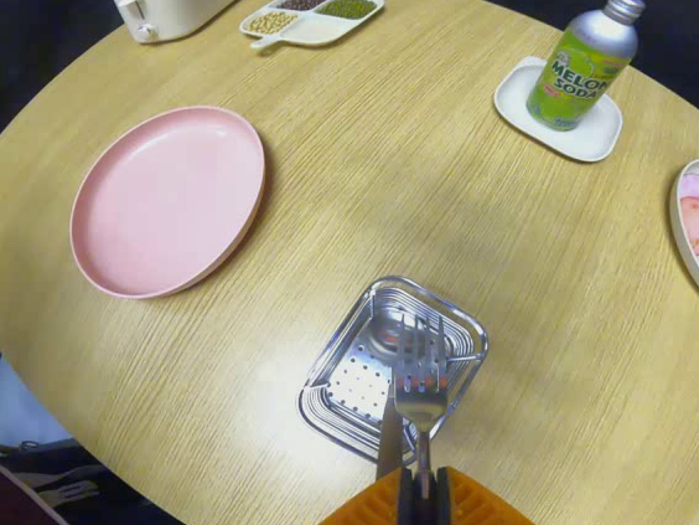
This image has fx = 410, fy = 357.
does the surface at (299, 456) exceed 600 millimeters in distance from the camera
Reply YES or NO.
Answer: NO.
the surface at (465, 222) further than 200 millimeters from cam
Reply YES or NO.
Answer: YES.
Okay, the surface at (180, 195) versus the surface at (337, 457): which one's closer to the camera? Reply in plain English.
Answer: The surface at (337, 457), by the look of it.
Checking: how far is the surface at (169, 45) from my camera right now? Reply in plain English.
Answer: Close to 442 millimeters.
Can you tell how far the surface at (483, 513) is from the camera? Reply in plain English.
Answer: The surface at (483, 513) sits about 91 millimeters away.
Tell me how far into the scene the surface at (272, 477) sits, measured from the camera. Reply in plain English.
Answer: Depth: 274 millimeters.
